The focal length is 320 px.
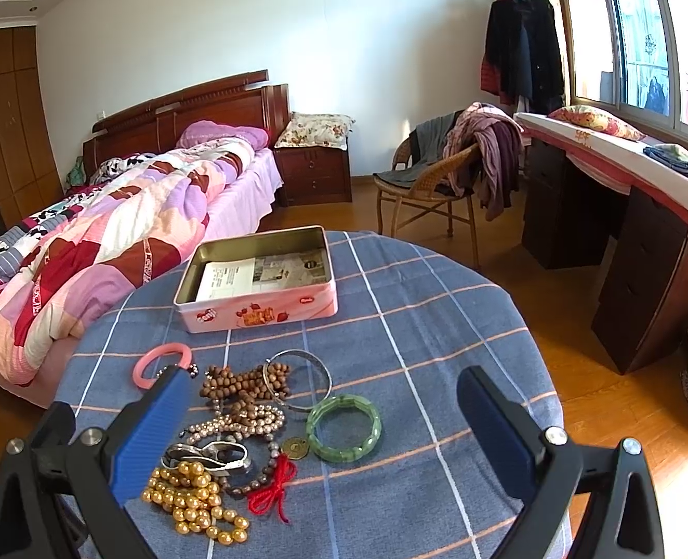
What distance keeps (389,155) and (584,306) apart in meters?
1.896

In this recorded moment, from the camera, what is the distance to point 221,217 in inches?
47.71

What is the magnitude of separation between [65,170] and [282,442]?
3.871 m

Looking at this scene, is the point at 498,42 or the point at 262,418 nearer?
the point at 262,418

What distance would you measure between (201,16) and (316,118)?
4.646ft

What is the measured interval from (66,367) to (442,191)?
135.8 cm

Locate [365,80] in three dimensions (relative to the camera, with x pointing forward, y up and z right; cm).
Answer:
(214.8, 155.6, 19.4)

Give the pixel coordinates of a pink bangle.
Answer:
(159,365)

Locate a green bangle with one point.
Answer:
(344, 427)

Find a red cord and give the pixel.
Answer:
(273,486)

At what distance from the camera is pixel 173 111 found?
6.749 feet

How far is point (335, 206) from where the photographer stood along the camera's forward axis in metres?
2.300

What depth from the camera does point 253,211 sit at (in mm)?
1620

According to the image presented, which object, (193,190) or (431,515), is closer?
(431,515)

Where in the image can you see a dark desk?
[643,245]

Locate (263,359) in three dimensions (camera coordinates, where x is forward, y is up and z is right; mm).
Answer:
(331, -87, -87)

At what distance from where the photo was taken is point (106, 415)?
0.818 feet

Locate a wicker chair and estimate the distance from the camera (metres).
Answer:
[430,187], 1.205 metres

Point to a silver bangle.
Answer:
(300,378)

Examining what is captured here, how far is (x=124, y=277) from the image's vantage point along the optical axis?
0.627m

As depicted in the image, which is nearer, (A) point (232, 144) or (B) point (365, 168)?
(A) point (232, 144)

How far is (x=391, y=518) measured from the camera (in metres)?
0.178

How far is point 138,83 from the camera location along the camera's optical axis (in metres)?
2.001
